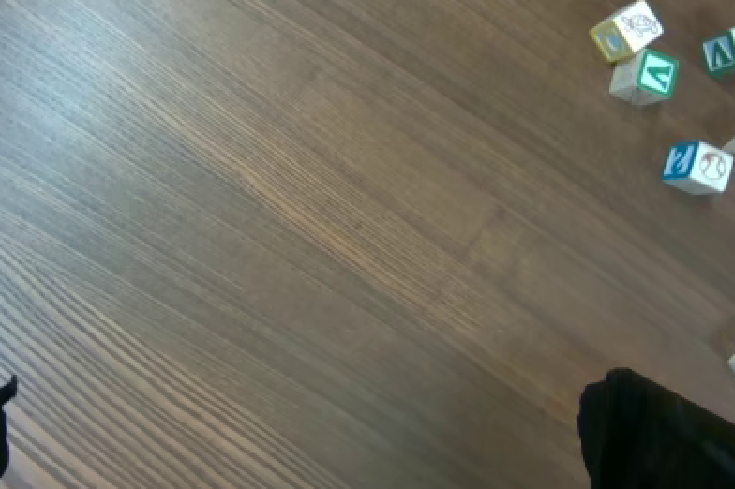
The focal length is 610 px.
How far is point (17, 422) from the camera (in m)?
0.389
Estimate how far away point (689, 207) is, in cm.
47.3
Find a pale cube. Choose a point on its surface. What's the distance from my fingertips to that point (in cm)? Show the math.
Where the fingertips would meet: at (296, 404), depth ≈ 9.5 cm
Pale cube: at (696, 171), depth ≈ 44.2 cm
Forward = object depth - fingertip depth = 44.2 - 9.5 = 34.7 cm
Right of the fingertips ≈ 29.0 cm
Down from the fingertips ≈ -4.7 cm
Distance = sqrt(forward^2 + right^2 + down^2) = sqrt(34.7^2 + 29.0^2 + (-4.7)^2) = 45.5 cm
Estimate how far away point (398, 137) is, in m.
0.441
